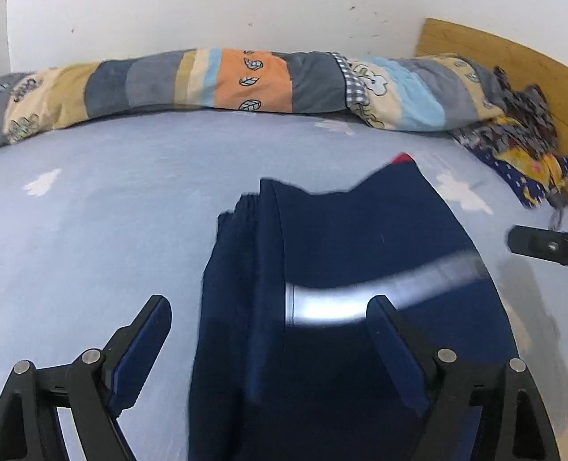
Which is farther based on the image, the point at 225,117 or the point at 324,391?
the point at 225,117

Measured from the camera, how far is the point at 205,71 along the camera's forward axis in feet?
1.706

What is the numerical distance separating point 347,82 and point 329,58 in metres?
0.088

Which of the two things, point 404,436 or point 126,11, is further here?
point 126,11

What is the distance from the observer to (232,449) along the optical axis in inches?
4.56

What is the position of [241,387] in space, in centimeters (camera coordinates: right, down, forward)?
(-2.4, 9.3, 14.2)

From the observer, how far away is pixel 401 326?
8.8 cm

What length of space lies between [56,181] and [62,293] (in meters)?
0.252

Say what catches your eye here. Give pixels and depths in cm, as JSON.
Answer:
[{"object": "patchwork bolster", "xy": [253, 80], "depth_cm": 53.9}, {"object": "navy garment", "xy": [361, 236], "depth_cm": 24.9}, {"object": "blue bed sheet", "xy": [70, 236], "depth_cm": 25.5}]

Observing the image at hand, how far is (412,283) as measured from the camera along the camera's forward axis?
206 mm

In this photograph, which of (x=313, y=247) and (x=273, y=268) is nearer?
(x=273, y=268)

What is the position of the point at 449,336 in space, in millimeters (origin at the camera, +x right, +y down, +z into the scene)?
(124, 79, 169)

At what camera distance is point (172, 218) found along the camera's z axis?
0.302 metres

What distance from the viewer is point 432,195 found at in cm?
30.0

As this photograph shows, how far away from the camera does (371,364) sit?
0.515 feet

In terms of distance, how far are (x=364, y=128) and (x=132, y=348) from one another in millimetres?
655

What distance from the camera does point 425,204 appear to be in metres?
0.281

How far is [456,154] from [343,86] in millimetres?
338
